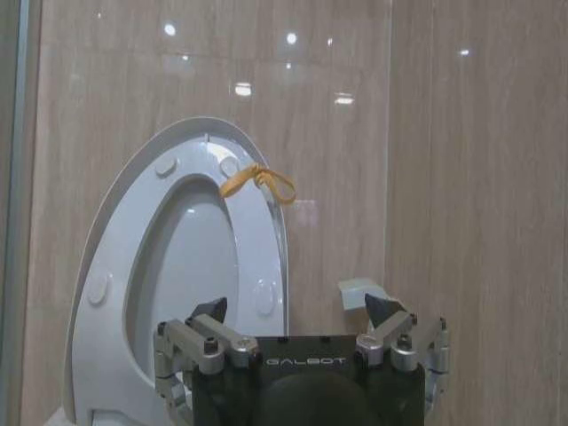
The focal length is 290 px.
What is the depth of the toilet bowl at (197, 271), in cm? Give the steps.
Actual size ≈ 37.5 cm
Edges: (79, 271), (286, 271)
Size in pixels = 286 − 79 = 207 px
Distance from the camera = focal length × actual size ÷ size in pixels = 290 × 37.5 ÷ 207 = 52.5 cm
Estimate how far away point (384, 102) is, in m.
0.70
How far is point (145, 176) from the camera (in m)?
0.57
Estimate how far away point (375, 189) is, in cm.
68.0
